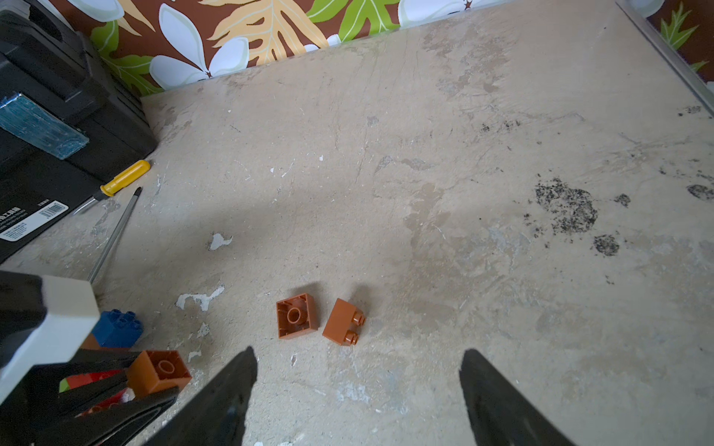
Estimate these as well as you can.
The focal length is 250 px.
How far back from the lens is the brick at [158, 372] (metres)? 0.198 m
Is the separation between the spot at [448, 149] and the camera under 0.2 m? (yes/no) no
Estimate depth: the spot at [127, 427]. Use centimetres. 17.6 cm
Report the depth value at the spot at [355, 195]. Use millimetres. 301 mm
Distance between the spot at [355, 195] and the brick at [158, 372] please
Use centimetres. 23.4 cm
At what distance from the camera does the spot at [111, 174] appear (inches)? 15.8 in
